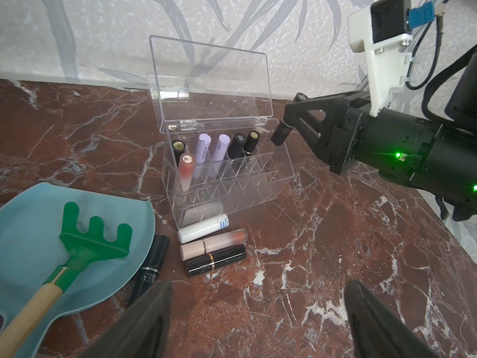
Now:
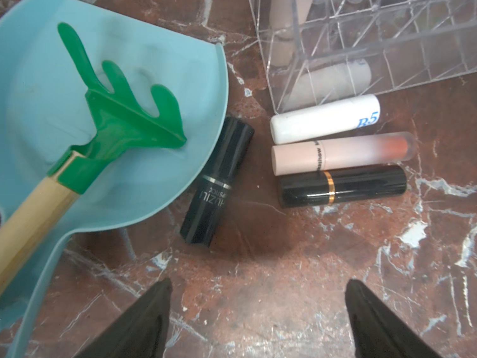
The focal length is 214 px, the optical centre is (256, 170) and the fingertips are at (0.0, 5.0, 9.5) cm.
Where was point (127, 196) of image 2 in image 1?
[87, 294]
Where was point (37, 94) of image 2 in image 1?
[17, 242]
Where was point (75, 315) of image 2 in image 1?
out of view
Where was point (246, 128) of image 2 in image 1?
[166, 238]
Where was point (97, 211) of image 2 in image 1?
[68, 305]
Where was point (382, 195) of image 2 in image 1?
[237, 259]
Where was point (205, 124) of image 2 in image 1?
[141, 241]
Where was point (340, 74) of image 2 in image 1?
[208, 207]
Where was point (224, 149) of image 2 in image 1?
[155, 251]
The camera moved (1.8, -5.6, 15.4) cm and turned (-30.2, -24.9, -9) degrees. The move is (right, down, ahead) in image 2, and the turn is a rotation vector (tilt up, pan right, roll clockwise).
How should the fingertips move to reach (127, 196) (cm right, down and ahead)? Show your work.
Same point in image 1: (87, 294)
Lens distortion: small
With the camera's turn undone = (87, 294) rotated by (30.2, 24.9, 9) degrees = (210, 145)
Shift in x = 210 - 127 = 83 px
Pixels from centre = 210 - 256 = -46 px
Depth = (focal length * move right - pixels from centre * move ahead) / shift = (214 * 1.8 - (-46) * 15.4) / 83 = (385.2 - (-708.4)) / 83 = 1093.6 / 83 = 13.2 cm
Right of the camera = (x - centre x) * depth / focal length = (127 - 256) * 13.2 / 214 = -8.0 cm
Down from the camera = (y - centre y) * depth / focal length = (196 - 170) * 13.2 / 214 = 1.6 cm
From the fingertips = (right, down, depth) - fingertips = (-8.0, 1.6, 13.2) - (0.0, 5.0, 9.5) = (-8.0, -3.4, 3.7) cm
Would the fingertips close on that exact spot? no
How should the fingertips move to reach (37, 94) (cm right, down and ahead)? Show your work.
Same point in image 1: (17, 242)
Lens distortion: small
With the camera's turn undone = (17, 242) rotated by (30.2, 24.9, 9) degrees = (165, 99)
Shift in x = 165 - 37 = 128 px
Pixels from centre = 165 - 256 = -91 px
Depth = (focal length * move right - pixels from centre * move ahead) / shift = (214 * 1.8 - (-91) * 15.4) / 128 = (385.2 - (-1401.4)) / 128 = 1786.6 / 128 = 14.0 cm
Right of the camera: about -14.4 cm
Down from the camera: about -4.7 cm
From the fingertips = (right, down, depth) - fingertips = (-14.4, -4.7, 14.0) - (0.0, 5.0, 9.5) = (-14.4, -9.7, 4.5) cm
Would the fingertips close on that exact spot? no
